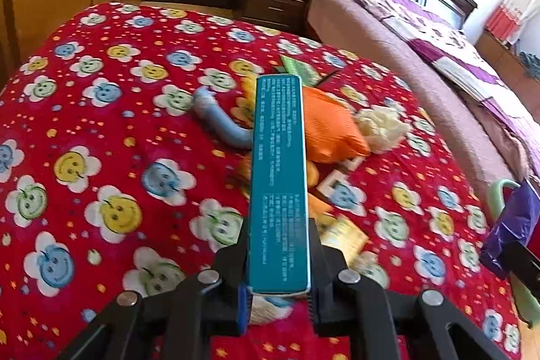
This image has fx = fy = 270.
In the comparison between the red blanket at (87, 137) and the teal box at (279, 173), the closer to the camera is the teal box.
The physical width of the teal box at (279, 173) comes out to 1.9 cm.
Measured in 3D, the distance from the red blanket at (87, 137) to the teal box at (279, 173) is 17.5 cm.
